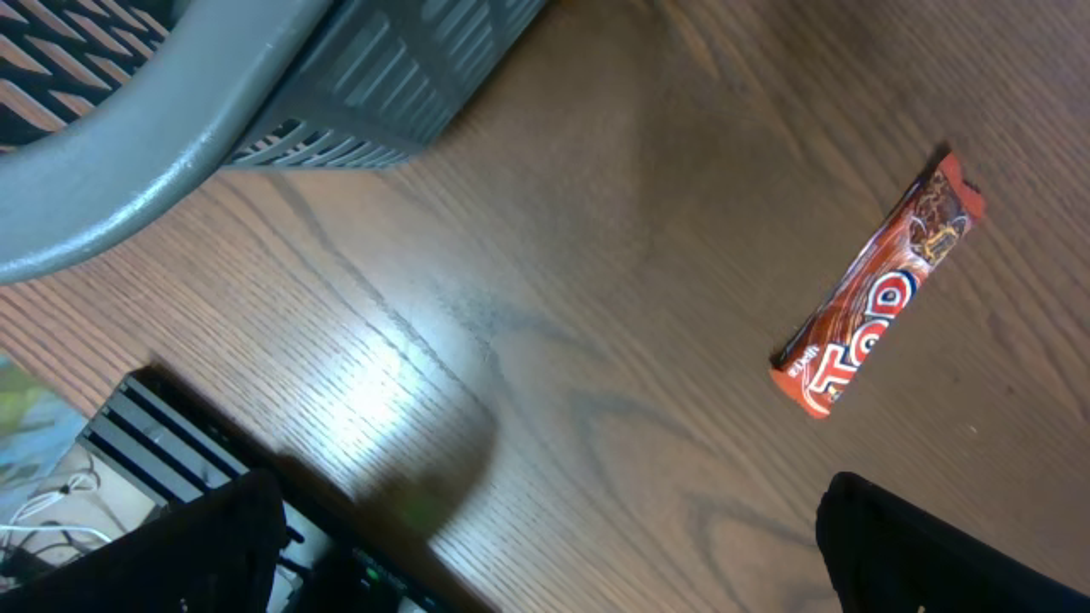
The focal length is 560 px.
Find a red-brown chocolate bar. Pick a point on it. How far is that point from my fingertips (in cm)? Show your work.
Where the fingertips would meet: at (544, 503), depth ≈ 9.5 cm
Red-brown chocolate bar: at (937, 211), depth ≈ 34.8 cm
Ahead = object depth − fingertip depth = 34.8 − 9.5 = 25.3 cm
Right of the fingertips ≈ 24.7 cm
Down from the fingertips ≈ -9.5 cm
Total distance = √(ahead² + right² + down²) = √(25.3² + 24.7² + (-9.5)²) = 36.6 cm
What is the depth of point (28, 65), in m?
0.187
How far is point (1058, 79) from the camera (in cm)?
35.2
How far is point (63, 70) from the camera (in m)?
0.191
